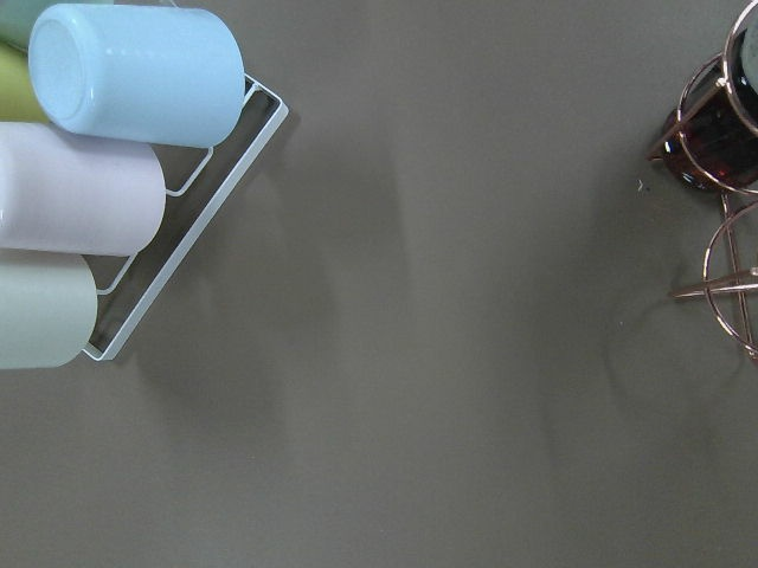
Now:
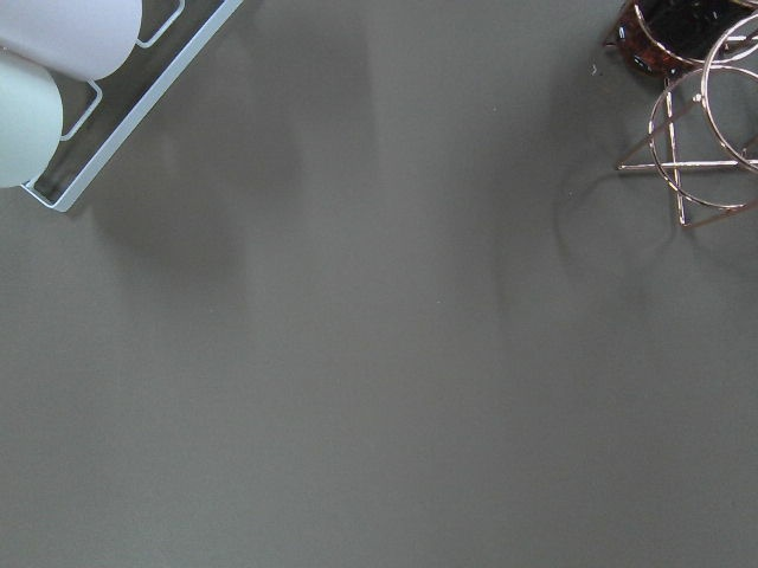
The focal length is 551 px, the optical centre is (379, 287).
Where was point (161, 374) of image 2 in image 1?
[207, 520]
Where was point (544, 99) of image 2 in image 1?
[586, 221]
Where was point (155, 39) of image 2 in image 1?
[186, 188]
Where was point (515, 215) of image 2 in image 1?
[561, 349]
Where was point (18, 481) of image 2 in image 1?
out of view
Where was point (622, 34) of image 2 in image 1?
[669, 149]
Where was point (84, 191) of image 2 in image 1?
[129, 337]
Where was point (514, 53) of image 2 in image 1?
[551, 173]
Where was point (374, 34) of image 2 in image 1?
[402, 164]
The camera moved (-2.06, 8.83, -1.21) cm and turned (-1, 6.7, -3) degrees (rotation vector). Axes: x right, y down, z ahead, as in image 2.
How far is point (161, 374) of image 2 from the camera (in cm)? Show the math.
Match in image 1: (207, 520)
Lens distortion: small
Corrected for the turn = (207, 520) rotated by (1, -6.7, 3) degrees = (122, 508)
Parallax in y = 508 - 374 = 134 px
Pixels from centre = 508 - 287 = 221 px
Depth = (focal length × move down - pixels from centre × move ahead) / parallax = (551 × 8.83 - 221 × (-1.21)) / 134 = (4865.33 - (-267.41)) / 134 = 5132.74 / 134 = 38.3 cm
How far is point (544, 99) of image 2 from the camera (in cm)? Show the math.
Match in image 1: (586, 221)
Lens distortion: small
Corrected for the turn = (586, 221) rotated by (1, -6.7, 3) degrees = (519, 223)
Parallax in y = 223 - 99 = 124 px
Pixels from centre = 223 - 287 = -64 px
Depth = (focal length × move down - pixels from centre × move ahead) / parallax = (551 × 8.83 - (-64) × (-1.21)) / 124 = (4865.33 - 77.44) / 124 = 4787.89 / 124 = 38.6 cm
